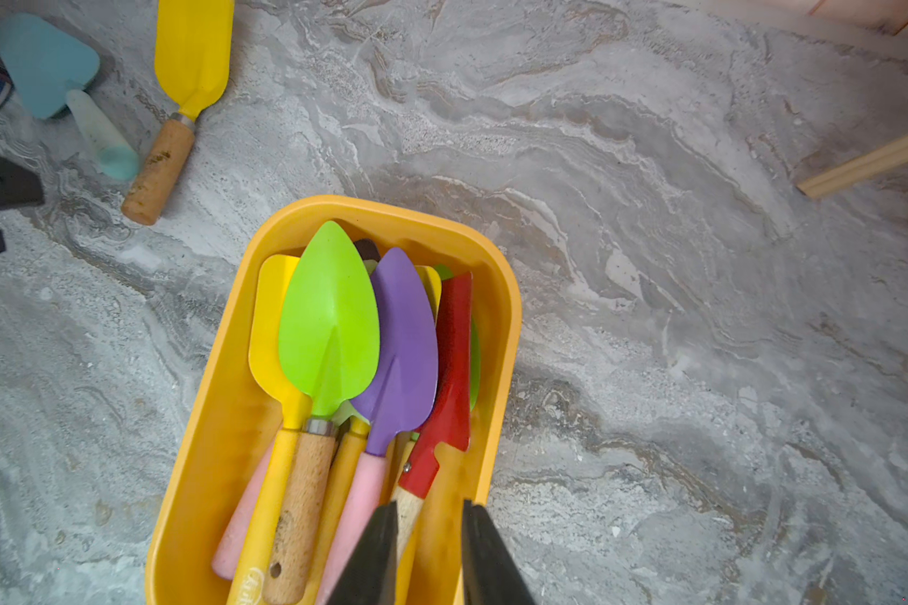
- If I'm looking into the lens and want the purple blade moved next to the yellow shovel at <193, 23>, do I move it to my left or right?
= right
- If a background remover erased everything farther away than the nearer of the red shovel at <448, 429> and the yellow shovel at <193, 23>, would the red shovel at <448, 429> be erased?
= no
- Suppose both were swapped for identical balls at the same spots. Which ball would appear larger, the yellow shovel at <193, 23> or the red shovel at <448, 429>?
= the red shovel
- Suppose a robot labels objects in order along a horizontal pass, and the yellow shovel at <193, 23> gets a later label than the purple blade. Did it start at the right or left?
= right
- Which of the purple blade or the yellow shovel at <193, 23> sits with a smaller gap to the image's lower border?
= the purple blade
